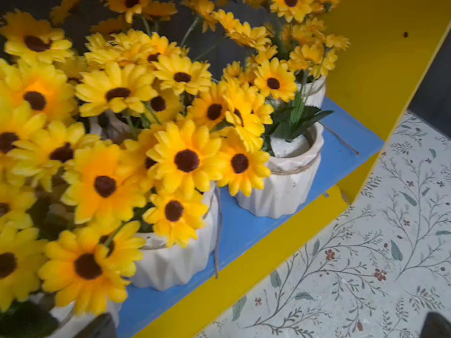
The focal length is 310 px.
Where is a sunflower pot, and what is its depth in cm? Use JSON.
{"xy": [275, 201], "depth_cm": 29.5}
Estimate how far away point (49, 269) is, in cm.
12.9
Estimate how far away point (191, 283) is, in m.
0.264
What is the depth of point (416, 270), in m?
0.459
